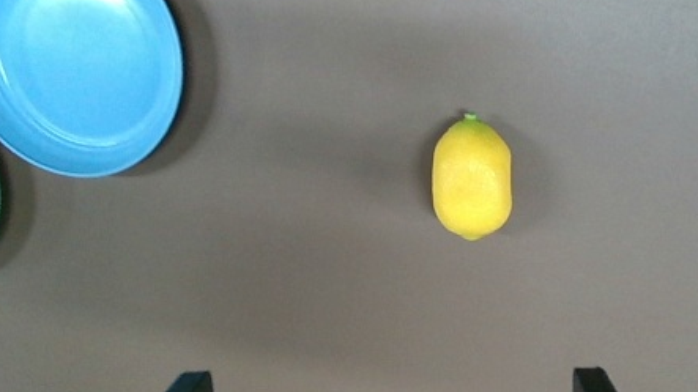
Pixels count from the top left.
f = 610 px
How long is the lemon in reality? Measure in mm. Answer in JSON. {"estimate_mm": 91}
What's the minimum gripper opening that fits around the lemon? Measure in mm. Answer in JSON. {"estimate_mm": 54}
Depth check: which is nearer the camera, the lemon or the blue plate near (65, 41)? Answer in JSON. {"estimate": "lemon"}
